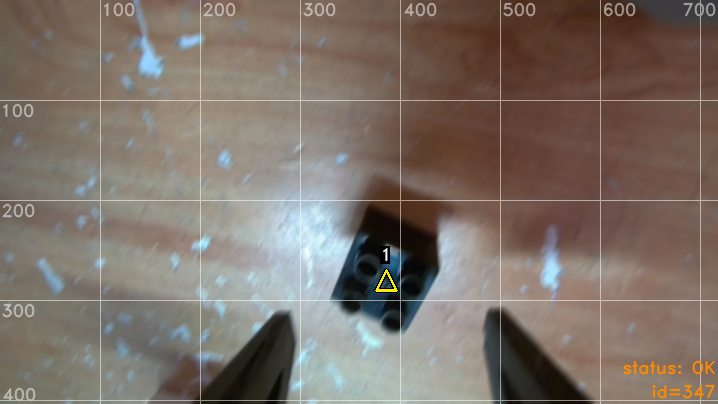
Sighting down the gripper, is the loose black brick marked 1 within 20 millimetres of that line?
yep
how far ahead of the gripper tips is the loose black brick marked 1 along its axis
11 millimetres
